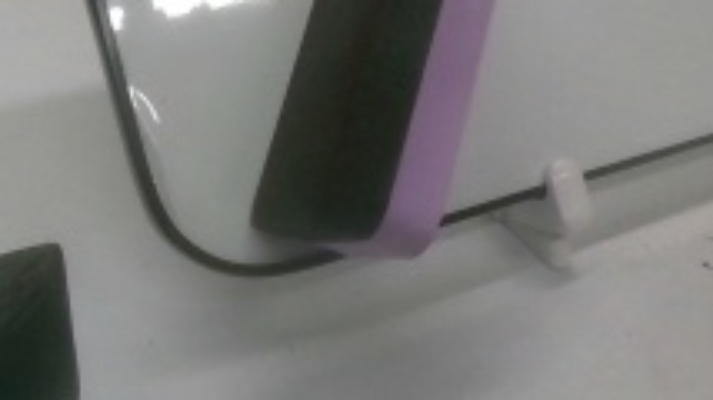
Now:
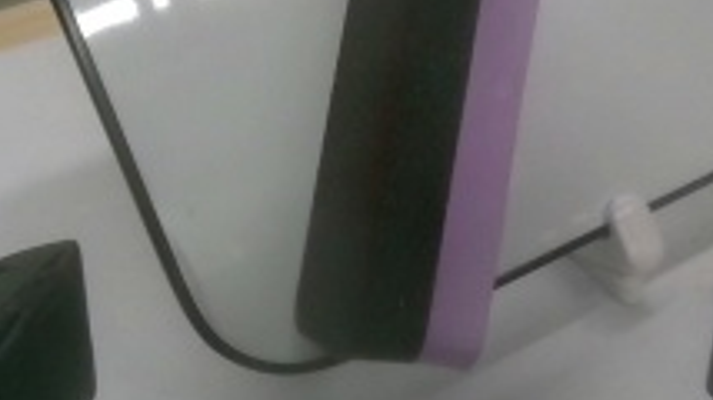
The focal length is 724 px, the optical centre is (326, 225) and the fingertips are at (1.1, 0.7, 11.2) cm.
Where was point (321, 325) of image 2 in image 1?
[280, 212]
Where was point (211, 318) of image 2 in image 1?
[169, 207]
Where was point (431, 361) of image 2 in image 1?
[385, 242]
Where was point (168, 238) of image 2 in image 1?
[138, 122]
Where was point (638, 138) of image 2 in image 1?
[578, 111]
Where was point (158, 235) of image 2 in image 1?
[129, 123]
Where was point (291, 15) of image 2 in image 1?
out of view
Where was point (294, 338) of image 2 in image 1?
[249, 238]
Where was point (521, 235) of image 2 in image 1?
[467, 179]
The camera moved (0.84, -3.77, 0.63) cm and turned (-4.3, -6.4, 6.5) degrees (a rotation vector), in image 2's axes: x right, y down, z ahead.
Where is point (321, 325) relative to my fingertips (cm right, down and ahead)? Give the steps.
Same point in image 1: (280, 212)
Lens distortion: small
Corrected for the turn = (280, 212) rotated by (4.3, 6.4, -6.5) degrees = (357, 158)
Parallax in y = 158 − 325 = -167 px
Pixels from centre = 158 − 225 = -67 px
Depth = (focal length × move down − pixels from centre × move ahead) ÷ parallax = (724 × (-3.77) − (-67) × 0.63) ÷ (-167) = (-2729.48 − (-42.21)) ÷ (-167) = -2687.27 ÷ (-167) = 16.1 cm
Right of the camera = (x − centre x) × depth ÷ focal length = (321 − 326) × 16.1 ÷ 724 = -0.1 cm
Down from the camera = (y − centre y) × depth ÷ focal length = (325 − 225) × 16.1 ÷ 724 = 2.2 cm
From the fingertips = (right, down, depth) − fingertips = (-0.1, 2.2, 16.1) − (1.1, 0.7, 11.2) = (-1.2, 1.5, 4.9) cm
Would the fingertips close on that exact spot? no
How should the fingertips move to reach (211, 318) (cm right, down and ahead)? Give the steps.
Same point in image 1: (169, 207)
Lens distortion: small
Corrected for the turn = (169, 207) rotated by (4.3, 6.4, -6.5) degrees = (247, 166)
Parallax in y = 166 − 318 = -152 px
Pixels from centre = 166 − 225 = -59 px
Depth = (focal length × move down − pixels from centre × move ahead) ÷ parallax = (724 × (-3.77) − (-59) × 0.63) ÷ (-152) = (-2729.48 − (-37.17)) ÷ (-152) = -2692.31 ÷ (-152) = 17.7 cm
Right of the camera = (x − centre x) × depth ÷ focal length = (211 − 326) × 17.7 ÷ 724 = -2.8 cm
Down from the camera = (y − centre y) × depth ÷ focal length = (318 − 225) × 17.7 ÷ 724 = 2.3 cm
From the fingertips = (right, down, depth) − fingertips = (-2.8, 2.3, 17.7) − (1.1, 0.7, 11.2) = (-3.9, 1.6, 6.5) cm
Would the fingertips close on that exact spot? no
